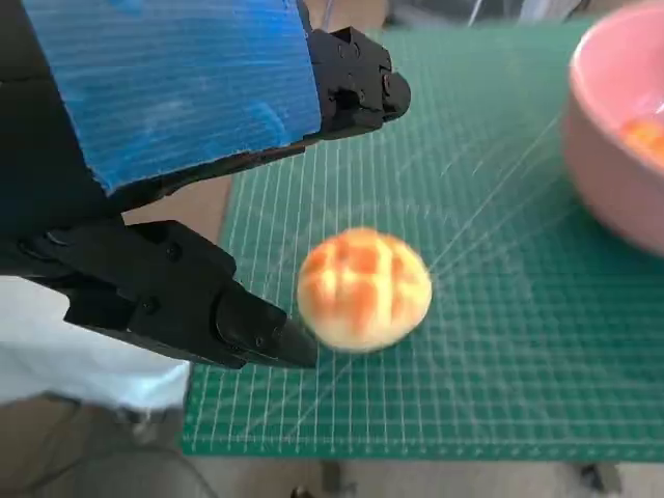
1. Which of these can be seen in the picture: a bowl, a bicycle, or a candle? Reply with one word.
Bowl
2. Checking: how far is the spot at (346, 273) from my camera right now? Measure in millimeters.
It's 200 mm away.
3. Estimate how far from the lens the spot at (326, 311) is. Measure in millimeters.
195 mm or so.
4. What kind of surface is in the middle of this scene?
It is a green mat marked with a grid of thin pale lines.
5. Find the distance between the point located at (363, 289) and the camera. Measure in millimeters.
194 mm, roughly.
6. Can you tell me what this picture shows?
A black gripper with a blue patch reaches toward a round, bread-like item with orange-brown markings, with a pink bowl off to the right.
